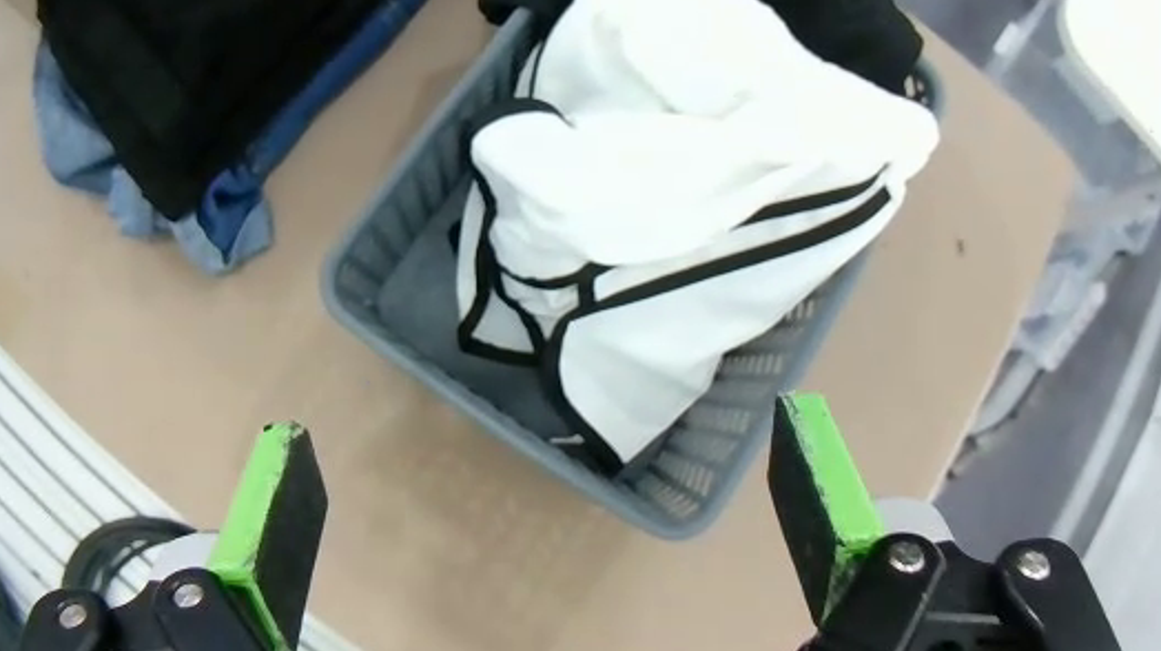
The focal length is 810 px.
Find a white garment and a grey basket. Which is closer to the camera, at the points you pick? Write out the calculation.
White garment: at (679, 171), depth: about 37.9 cm
Grey basket: at (674, 492), depth: about 42.1 cm
Comparison: 37.9 < 42.1
Closer: white garment
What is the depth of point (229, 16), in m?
0.412
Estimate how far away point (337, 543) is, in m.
0.452
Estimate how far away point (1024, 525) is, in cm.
145.4
